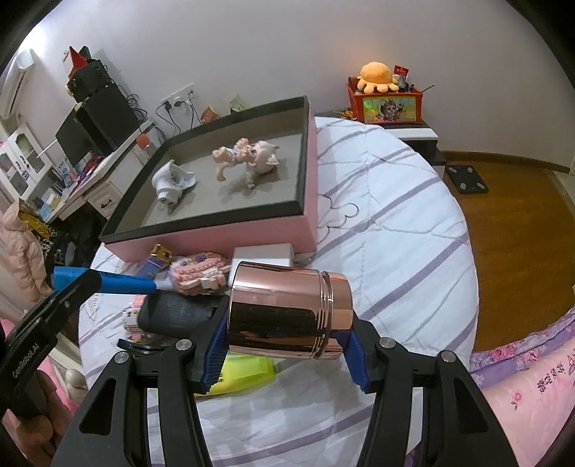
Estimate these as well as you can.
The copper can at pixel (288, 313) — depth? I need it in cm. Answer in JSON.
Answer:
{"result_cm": 8.5}
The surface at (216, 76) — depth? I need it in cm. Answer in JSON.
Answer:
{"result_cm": 85.5}
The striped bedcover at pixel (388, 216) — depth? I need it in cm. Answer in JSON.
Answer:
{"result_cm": 18.3}
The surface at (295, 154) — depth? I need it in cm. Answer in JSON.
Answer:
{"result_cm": 27.6}
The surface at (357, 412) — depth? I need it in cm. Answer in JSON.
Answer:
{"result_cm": 10.6}
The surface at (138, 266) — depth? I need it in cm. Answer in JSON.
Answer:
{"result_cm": 24.8}
